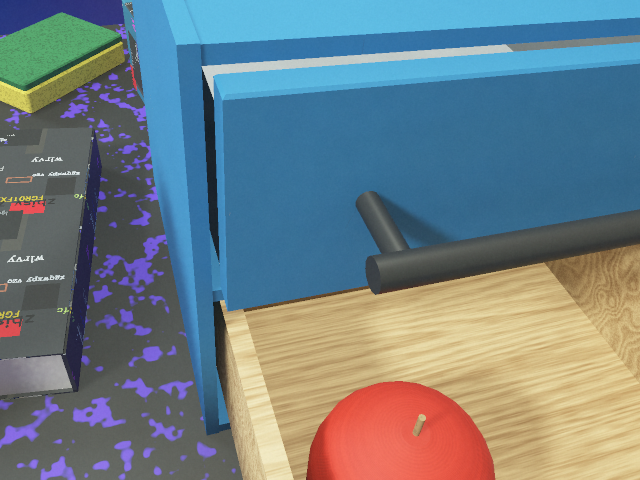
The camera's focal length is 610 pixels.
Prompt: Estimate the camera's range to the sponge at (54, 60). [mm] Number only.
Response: 458

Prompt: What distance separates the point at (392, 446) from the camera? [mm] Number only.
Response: 205

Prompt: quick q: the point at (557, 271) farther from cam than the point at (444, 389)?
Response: Yes

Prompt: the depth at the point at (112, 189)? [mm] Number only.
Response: 397

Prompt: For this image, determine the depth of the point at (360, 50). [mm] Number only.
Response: 166

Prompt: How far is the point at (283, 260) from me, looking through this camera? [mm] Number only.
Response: 196

